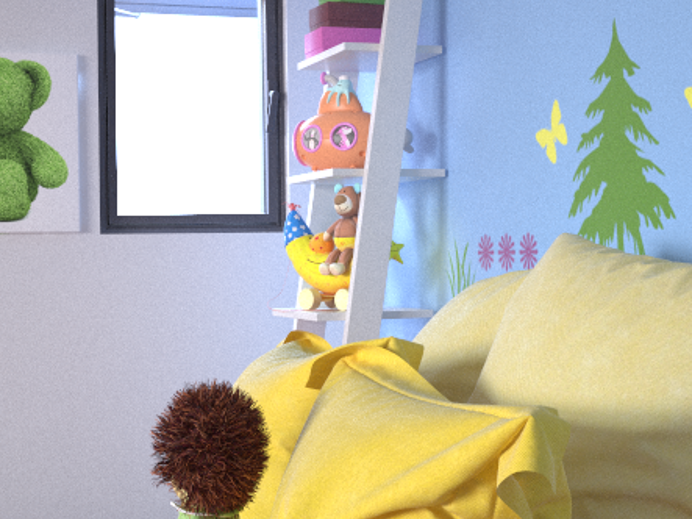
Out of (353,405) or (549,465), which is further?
(353,405)

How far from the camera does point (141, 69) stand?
3561 mm

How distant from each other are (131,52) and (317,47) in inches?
25.0

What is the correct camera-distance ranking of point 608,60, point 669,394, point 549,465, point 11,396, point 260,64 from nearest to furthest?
point 549,465 < point 669,394 < point 608,60 < point 11,396 < point 260,64

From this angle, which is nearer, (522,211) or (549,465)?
(549,465)

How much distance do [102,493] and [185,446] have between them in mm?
1800

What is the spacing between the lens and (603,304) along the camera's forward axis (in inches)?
70.5

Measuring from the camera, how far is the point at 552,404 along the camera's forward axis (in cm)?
175

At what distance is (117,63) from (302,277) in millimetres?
843

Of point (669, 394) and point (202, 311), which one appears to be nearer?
point (669, 394)

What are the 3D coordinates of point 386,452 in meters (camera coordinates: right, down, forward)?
(0.05, 0.22, 1.58)

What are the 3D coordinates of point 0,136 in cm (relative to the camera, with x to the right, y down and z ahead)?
(-84, -30, 337)

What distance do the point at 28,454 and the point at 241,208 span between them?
0.83m

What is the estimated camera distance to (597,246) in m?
1.99

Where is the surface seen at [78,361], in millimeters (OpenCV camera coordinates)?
(-664, 254, 3449)

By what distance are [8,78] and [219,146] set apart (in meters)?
0.57

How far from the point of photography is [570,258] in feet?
6.39

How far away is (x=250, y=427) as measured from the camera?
1.80 m

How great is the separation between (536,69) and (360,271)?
1.94 feet

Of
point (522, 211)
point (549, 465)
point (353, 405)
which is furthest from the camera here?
point (522, 211)

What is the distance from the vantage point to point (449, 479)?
4.81 ft

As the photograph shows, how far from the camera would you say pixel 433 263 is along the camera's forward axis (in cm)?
311

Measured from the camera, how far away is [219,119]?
3628mm
